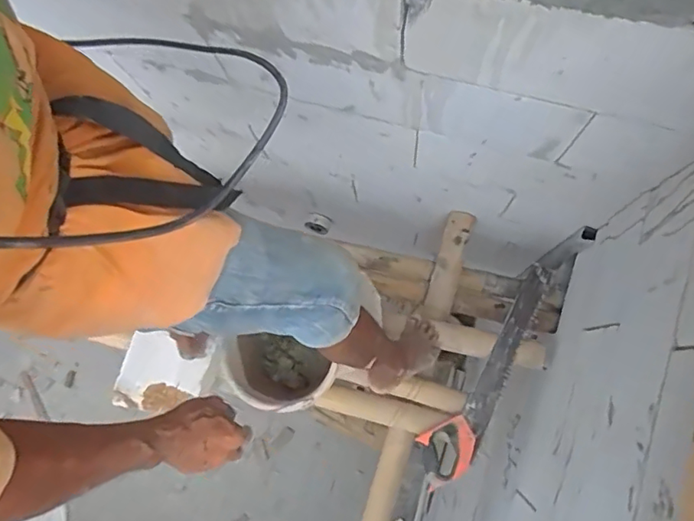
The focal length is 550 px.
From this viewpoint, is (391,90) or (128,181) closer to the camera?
(128,181)

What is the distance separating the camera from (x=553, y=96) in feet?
2.437

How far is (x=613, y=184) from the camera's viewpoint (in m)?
0.955

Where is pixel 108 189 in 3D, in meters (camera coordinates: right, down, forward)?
(-0.192, -0.057, 0.453)

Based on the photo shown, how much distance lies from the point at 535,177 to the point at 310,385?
0.633 meters

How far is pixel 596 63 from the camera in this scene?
644mm

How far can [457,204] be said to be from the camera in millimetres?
1337

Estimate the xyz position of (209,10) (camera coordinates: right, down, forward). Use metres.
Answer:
(-0.198, -0.361, 0.801)

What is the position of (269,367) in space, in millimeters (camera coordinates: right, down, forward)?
(-170, 236, 1221)

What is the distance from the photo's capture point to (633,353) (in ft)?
3.613

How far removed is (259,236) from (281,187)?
104.0cm

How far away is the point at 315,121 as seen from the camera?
1.095 meters

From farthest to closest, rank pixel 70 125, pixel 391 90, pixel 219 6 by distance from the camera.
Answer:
pixel 391 90 > pixel 219 6 > pixel 70 125

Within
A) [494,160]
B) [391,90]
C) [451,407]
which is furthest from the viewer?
[451,407]

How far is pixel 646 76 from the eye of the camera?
639 mm

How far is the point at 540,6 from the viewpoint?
1.880 ft

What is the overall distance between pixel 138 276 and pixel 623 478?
782 mm

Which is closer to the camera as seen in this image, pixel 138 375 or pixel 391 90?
pixel 391 90

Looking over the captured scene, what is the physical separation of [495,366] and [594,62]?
768mm

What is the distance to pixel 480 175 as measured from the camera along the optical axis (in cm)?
111.9

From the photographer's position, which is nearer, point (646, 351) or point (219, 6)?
point (219, 6)

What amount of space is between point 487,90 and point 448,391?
74.9 cm

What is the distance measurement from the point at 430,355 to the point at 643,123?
0.672 meters
